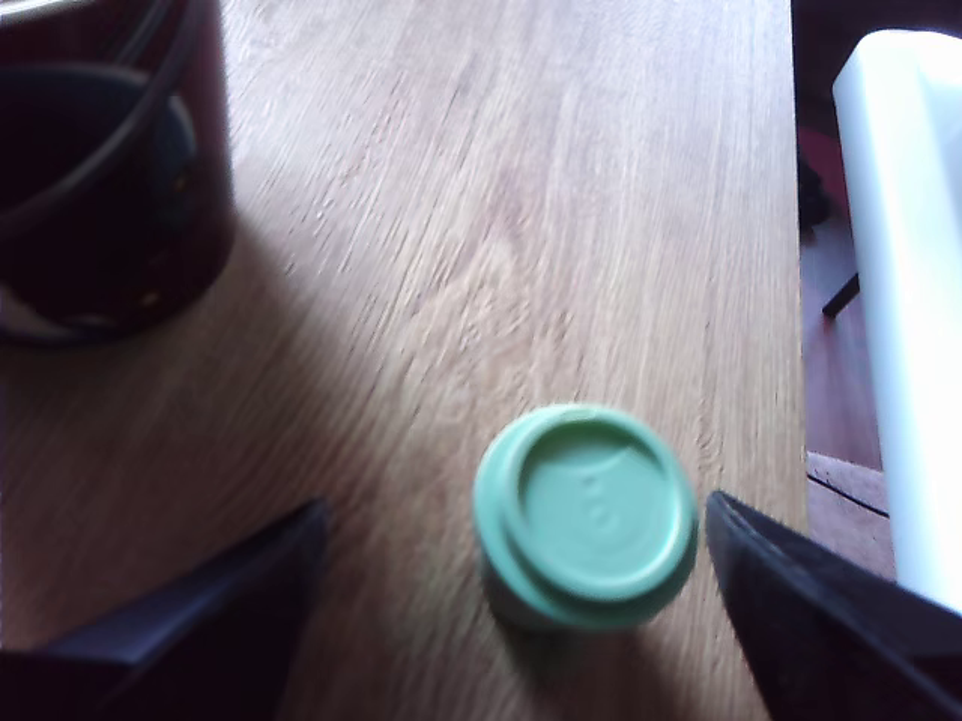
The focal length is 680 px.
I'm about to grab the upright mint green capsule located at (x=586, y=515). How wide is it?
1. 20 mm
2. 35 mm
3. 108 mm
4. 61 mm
2.
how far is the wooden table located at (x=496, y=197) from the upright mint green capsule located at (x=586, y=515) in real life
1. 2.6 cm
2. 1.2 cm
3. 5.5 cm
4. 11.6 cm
4.
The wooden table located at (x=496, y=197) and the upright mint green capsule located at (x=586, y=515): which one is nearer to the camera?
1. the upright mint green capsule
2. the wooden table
1.
